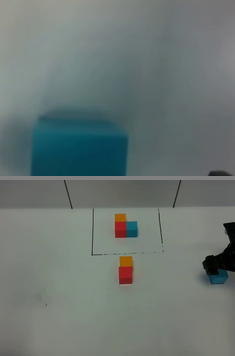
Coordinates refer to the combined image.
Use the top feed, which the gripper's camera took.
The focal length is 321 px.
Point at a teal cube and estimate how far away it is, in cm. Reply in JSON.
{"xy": [78, 173], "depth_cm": 12.4}
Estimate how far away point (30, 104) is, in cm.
14.7
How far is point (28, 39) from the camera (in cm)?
14.4
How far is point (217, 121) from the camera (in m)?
0.15
